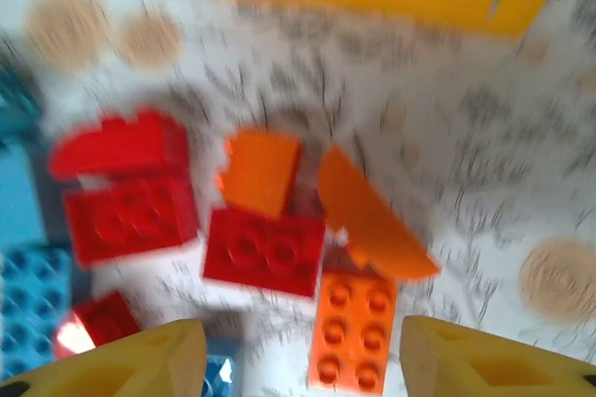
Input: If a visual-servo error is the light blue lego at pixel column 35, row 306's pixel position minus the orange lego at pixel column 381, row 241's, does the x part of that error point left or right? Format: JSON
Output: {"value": "left"}
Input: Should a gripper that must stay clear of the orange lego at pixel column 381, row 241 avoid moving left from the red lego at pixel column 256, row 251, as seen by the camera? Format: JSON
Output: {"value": "no"}
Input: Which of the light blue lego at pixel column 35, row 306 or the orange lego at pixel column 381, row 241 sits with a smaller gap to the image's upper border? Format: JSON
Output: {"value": "the orange lego"}
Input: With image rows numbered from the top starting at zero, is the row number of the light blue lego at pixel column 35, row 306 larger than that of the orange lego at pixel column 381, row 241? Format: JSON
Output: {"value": "yes"}
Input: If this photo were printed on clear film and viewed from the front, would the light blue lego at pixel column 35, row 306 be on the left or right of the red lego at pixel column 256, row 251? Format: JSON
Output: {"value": "left"}
